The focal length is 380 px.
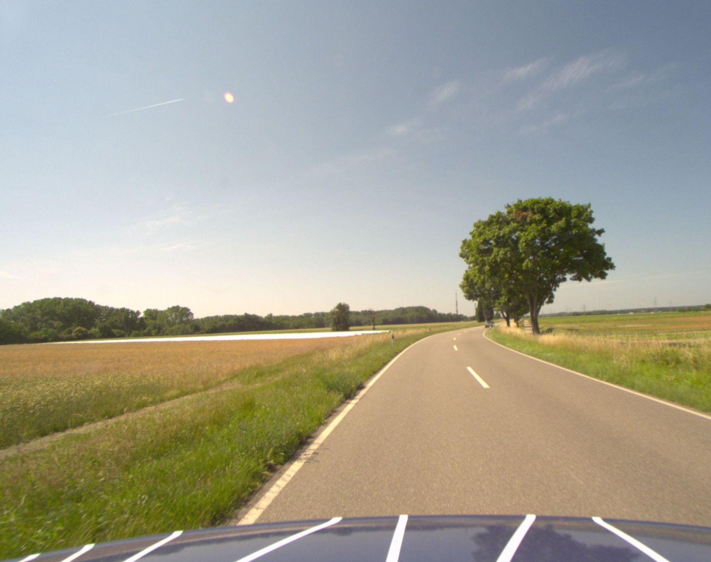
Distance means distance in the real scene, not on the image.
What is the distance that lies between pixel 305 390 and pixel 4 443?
615 centimetres

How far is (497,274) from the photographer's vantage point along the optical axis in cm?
3154

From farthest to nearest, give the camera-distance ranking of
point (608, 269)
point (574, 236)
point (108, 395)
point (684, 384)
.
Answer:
point (574, 236) → point (608, 269) → point (108, 395) → point (684, 384)

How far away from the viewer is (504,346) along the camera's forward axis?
73.2 ft

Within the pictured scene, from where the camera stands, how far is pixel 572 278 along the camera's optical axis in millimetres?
28685

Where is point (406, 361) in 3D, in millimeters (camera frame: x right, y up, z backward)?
(2257, -3415, -15590)

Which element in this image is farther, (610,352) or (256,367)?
(256,367)

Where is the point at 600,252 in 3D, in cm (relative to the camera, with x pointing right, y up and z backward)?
(1608, 188, -2302)

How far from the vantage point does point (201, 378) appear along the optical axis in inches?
635

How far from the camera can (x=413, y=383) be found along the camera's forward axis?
389 inches

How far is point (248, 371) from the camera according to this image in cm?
1814

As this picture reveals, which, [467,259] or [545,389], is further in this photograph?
[467,259]

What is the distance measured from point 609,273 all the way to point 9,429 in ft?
101

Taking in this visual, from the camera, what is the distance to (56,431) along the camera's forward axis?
9.49 meters

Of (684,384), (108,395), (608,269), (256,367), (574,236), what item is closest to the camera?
(684,384)

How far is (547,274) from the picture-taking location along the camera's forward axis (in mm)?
26086

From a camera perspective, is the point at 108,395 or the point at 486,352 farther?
the point at 486,352

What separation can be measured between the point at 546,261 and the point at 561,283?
12.1 feet

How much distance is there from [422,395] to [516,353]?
441 inches

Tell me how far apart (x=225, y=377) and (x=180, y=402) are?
13.2 feet

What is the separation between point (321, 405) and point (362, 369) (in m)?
6.04

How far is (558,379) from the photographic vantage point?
30.6ft

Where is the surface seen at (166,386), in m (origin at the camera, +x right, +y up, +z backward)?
(-6.73, -3.91, -14.37)
